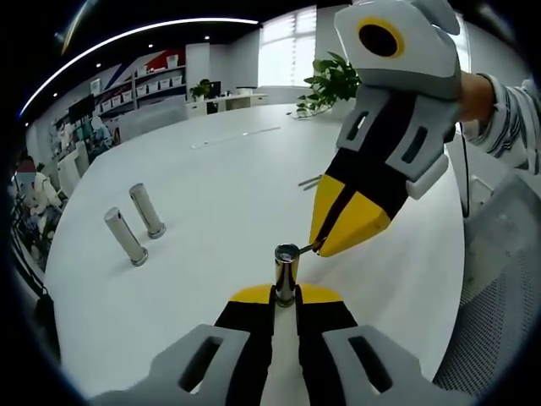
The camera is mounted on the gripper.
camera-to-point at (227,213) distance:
21.4 cm
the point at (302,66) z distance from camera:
245.8 cm
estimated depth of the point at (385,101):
9.2 cm
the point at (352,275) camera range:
15.0 cm
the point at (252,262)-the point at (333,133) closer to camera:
the point at (252,262)
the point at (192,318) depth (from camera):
11.1 cm
